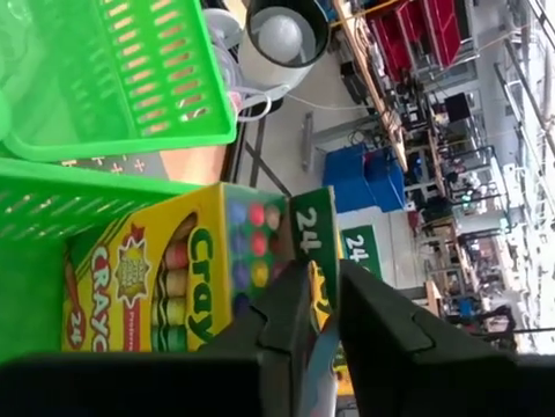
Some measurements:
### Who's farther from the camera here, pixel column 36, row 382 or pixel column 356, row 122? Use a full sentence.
Of pixel column 36, row 382 and pixel column 356, row 122, the more remote from the camera is pixel column 356, row 122.

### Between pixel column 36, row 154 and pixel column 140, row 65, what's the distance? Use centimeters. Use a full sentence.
The vector from pixel column 36, row 154 to pixel column 140, row 65 has a length of 10.9 centimeters.

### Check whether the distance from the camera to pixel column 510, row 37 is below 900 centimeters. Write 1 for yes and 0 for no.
1

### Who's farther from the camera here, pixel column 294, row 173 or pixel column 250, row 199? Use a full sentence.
Out of pixel column 294, row 173 and pixel column 250, row 199, the one further from the camera is pixel column 294, row 173.

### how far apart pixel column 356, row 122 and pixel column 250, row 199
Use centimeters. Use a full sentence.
The segment joining pixel column 356, row 122 and pixel column 250, row 199 has a length of 296.9 centimeters.

